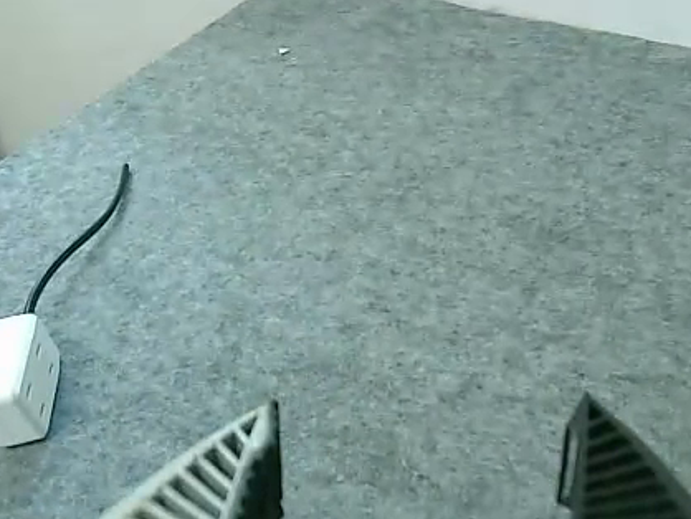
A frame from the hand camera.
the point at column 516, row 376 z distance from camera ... 28.6 cm.
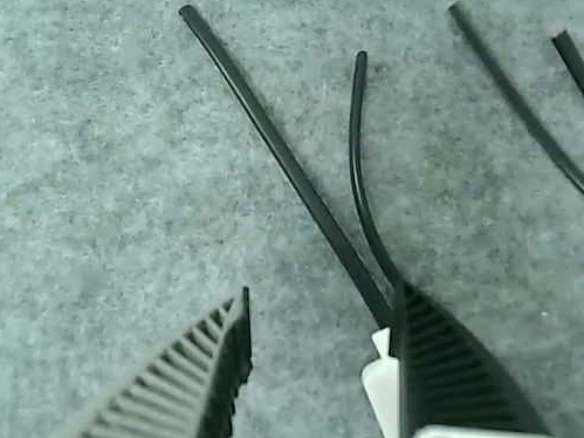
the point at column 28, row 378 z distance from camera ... 16.5 cm.
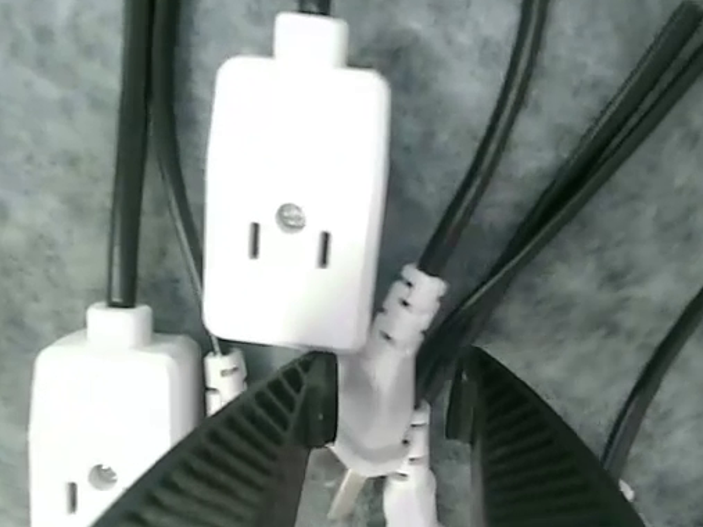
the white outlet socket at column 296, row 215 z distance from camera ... 11.1 cm.
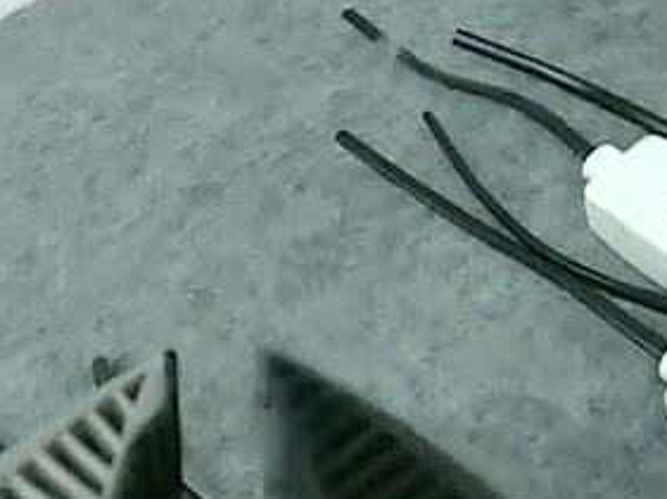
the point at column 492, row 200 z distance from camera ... 31.7 cm.
